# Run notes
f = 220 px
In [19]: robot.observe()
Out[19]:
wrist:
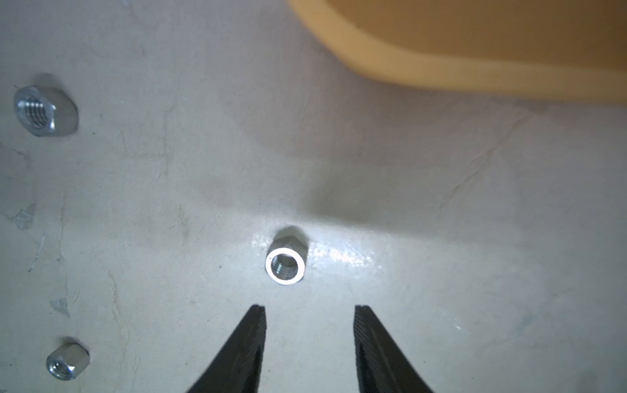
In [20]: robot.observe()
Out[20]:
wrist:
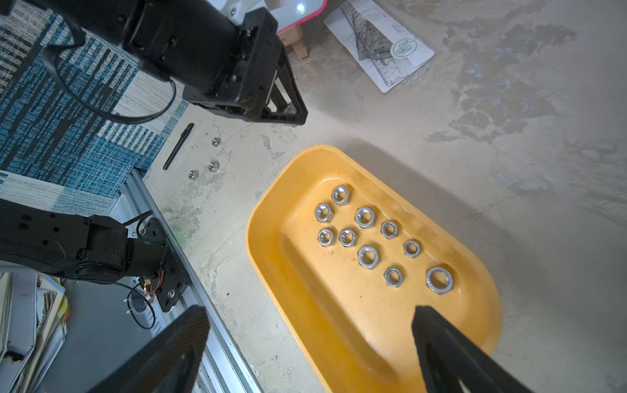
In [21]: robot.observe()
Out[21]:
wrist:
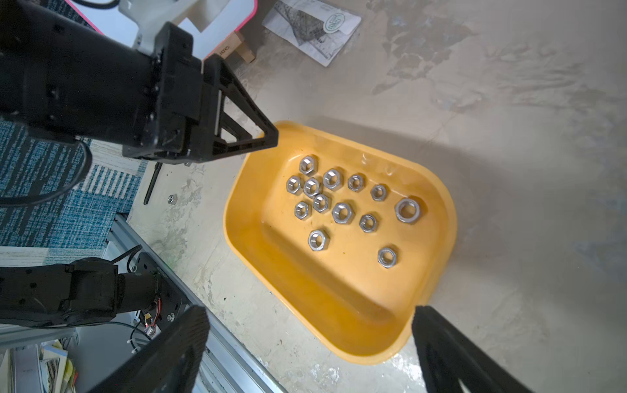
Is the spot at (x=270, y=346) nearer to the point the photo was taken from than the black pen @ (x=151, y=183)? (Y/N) Y
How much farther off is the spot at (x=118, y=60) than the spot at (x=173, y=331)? 43 millimeters
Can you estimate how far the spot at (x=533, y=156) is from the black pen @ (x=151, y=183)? 696 millimeters
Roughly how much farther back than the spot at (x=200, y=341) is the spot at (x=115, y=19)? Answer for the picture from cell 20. 27 millimeters
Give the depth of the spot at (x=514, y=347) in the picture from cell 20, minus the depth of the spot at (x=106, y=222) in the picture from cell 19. 41 millimeters
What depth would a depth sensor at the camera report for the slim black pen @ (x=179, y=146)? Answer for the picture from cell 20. 545 millimeters
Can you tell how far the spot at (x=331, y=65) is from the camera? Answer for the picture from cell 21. 338 millimeters
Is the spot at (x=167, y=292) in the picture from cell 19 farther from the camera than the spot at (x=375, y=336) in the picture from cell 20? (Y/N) N
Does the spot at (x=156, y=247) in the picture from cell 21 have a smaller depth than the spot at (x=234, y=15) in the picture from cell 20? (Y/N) N
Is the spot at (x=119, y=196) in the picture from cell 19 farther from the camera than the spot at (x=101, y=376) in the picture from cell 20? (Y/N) N
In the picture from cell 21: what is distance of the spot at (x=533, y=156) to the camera 197 millimeters
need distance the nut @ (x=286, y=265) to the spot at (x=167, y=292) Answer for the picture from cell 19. 96 millimeters
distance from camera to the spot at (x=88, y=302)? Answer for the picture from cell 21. 317 millimeters
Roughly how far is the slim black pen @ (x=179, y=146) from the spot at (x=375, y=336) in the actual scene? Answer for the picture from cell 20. 561 millimeters
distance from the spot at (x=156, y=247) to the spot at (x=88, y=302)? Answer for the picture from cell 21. 174 millimeters
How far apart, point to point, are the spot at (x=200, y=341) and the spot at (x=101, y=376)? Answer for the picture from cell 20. 572 millimeters
